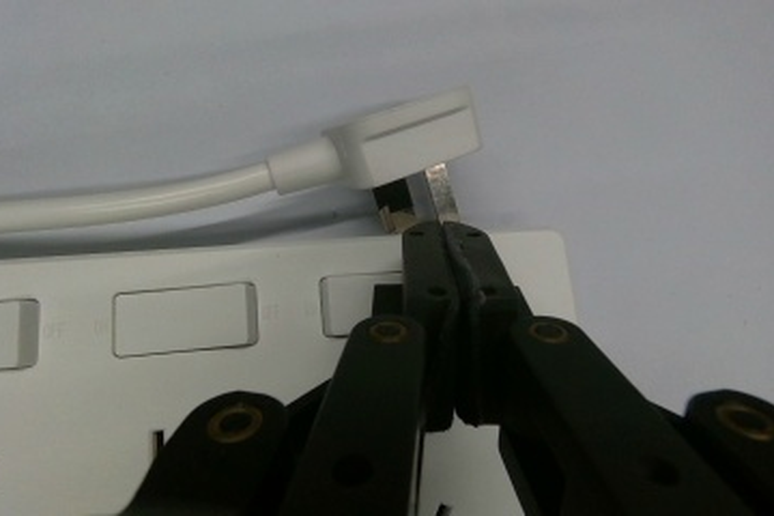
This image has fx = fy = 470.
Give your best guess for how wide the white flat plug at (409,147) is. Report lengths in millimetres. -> 16
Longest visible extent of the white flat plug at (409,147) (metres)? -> 0.052
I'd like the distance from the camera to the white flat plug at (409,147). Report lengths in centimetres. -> 11.0
